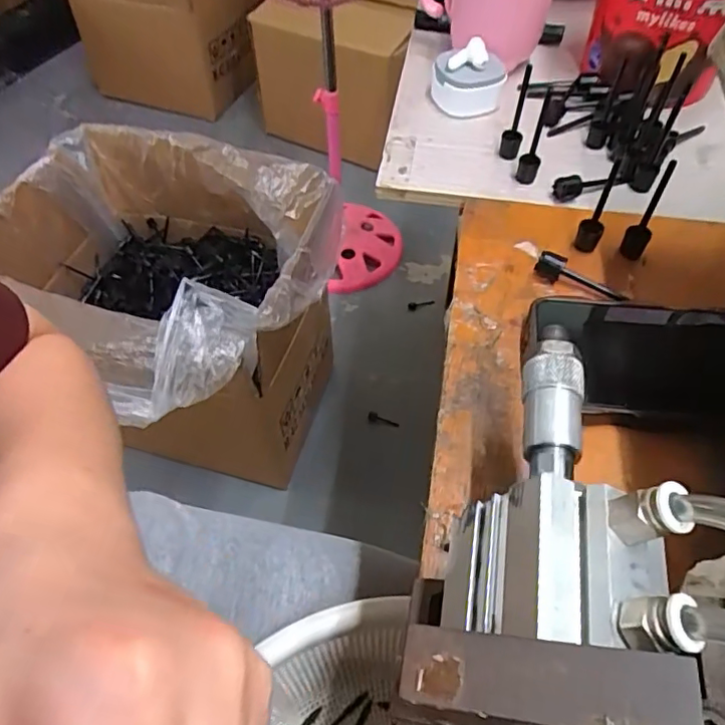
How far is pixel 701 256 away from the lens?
14.30 inches

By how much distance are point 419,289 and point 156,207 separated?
58.5cm

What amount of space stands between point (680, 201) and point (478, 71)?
7.08 inches

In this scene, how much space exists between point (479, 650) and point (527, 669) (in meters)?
0.013

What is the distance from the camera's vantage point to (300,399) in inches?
37.94

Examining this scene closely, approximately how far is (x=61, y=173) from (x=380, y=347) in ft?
2.108

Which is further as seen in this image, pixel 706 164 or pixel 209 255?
pixel 209 255

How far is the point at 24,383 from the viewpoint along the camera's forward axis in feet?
0.842

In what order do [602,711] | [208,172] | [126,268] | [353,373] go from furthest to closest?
[353,373]
[126,268]
[208,172]
[602,711]

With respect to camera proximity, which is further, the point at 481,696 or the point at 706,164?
the point at 706,164

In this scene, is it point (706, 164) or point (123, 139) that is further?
point (123, 139)

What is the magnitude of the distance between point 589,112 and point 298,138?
4.426ft

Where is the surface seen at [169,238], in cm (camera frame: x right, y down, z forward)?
(-34.9, -22.1, 105.1)

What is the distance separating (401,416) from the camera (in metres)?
1.126

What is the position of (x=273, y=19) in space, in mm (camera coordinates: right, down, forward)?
(-212, -811, 1430)

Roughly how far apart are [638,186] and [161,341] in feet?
1.593

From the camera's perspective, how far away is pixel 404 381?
1141 millimetres

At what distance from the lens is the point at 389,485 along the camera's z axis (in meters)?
1.090

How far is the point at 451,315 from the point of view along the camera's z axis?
13.47 inches

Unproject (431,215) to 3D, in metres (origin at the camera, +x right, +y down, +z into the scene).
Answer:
(0.172, -0.365, 1.464)

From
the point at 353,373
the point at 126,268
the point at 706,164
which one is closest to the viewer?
the point at 706,164

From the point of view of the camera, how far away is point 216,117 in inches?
69.18

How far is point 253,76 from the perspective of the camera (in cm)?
162.3
